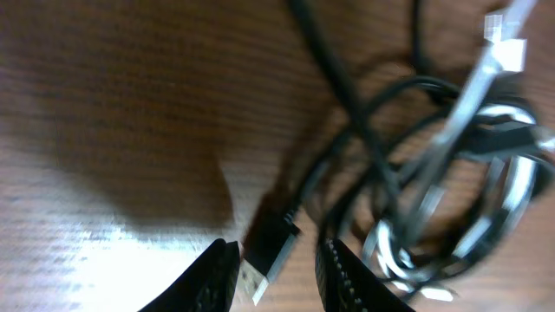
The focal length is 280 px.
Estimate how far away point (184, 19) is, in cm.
7.5
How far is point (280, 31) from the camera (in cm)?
8.4
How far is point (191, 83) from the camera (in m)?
0.081
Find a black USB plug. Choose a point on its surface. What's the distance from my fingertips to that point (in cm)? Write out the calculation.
Where the fingertips would meet: at (276, 256), depth ≈ 9.5 cm
Black USB plug: at (274, 234), depth ≈ 10.6 cm
Ahead = object depth − fingertip depth = 10.6 − 9.5 = 1.1 cm
Right of the fingertips ≈ -0.1 cm
Down from the fingertips ≈ -0.4 cm
Total distance = √(ahead² + right² + down²) = √(1.1² + (-0.1)² + (-0.4)²) = 1.2 cm
